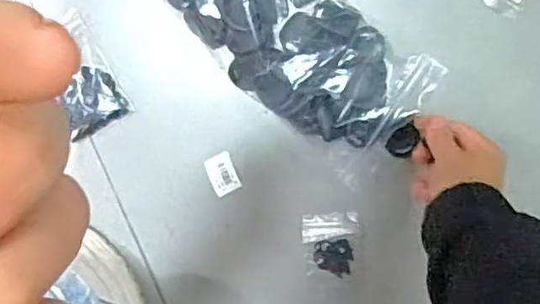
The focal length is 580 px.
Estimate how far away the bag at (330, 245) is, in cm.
51.5
